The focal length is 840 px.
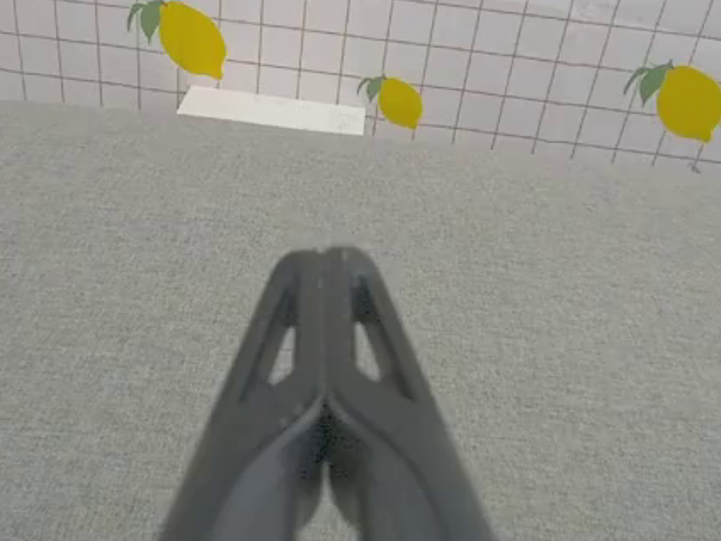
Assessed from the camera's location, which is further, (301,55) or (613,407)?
(301,55)

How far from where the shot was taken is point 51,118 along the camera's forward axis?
0.479m

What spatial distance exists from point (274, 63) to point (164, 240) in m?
0.645

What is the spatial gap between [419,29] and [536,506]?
754mm

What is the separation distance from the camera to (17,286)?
0.346 metres

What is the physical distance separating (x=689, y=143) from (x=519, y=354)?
780 mm

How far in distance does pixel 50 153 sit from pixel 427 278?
8.73 inches

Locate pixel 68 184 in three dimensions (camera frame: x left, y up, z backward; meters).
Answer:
(0.150, 0.045, -0.415)

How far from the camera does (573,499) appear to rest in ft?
0.949

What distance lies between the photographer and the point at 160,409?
0.300 meters

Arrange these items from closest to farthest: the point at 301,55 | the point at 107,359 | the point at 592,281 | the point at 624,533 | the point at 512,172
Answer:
1. the point at 624,533
2. the point at 107,359
3. the point at 592,281
4. the point at 512,172
5. the point at 301,55

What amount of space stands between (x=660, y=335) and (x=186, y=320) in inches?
7.79

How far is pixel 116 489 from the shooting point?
0.888 feet

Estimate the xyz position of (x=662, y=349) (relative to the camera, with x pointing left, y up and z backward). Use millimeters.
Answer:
(-123, -32, -354)

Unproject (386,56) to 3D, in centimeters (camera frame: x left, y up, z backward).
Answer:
(-3.0, 25.4, -97.2)

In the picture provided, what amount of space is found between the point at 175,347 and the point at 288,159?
164 millimetres

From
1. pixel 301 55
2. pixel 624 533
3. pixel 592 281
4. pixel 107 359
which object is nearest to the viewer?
pixel 624 533

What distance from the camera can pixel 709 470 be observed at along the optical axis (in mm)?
305

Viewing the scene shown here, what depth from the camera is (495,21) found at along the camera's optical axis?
37.10 inches

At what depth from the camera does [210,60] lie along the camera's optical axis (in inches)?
38.59

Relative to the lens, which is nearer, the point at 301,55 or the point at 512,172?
the point at 512,172

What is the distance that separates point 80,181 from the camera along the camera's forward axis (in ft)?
1.372

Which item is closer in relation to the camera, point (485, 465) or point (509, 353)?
point (485, 465)
